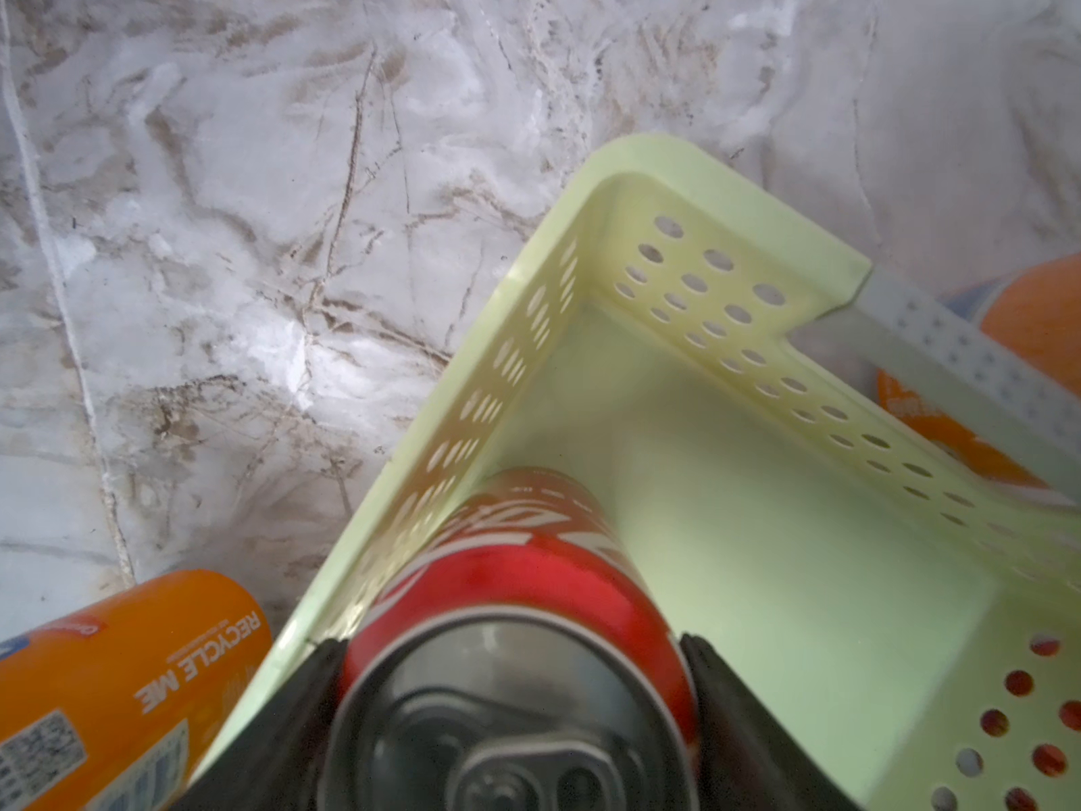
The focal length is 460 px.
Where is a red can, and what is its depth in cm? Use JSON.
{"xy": [518, 697], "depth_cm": 6.4}
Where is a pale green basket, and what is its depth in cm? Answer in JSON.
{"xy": [869, 581], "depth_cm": 17.4}
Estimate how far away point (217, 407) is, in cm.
19.0
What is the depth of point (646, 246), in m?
0.130
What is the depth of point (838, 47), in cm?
18.3
